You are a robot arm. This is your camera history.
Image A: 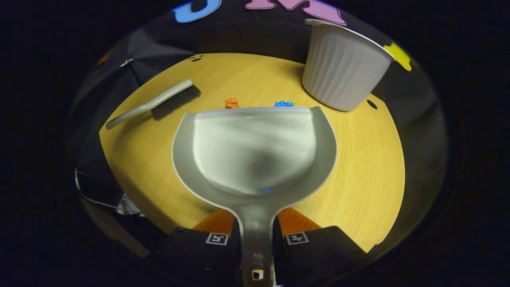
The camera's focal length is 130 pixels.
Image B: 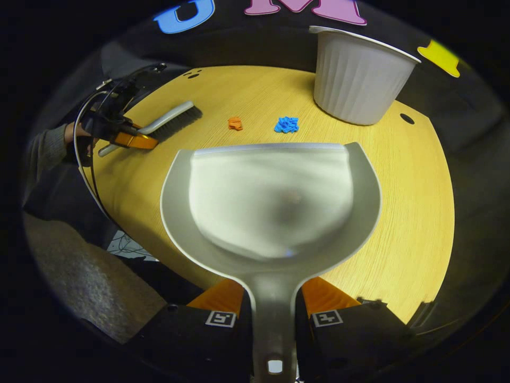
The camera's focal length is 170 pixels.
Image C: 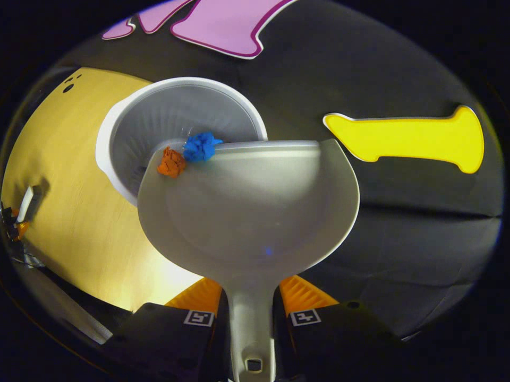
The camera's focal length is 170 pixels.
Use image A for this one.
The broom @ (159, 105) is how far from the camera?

Estimated at 219mm.

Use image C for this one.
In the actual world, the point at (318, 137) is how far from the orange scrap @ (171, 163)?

It comes to 280mm.

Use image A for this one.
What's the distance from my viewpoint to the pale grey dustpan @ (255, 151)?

I'd estimate 176mm.

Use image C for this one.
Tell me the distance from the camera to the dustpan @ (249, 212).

Around 175mm.

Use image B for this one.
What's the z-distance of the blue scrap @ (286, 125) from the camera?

Estimated at 310mm.

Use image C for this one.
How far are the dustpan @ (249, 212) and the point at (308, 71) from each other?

My estimate is 231mm.

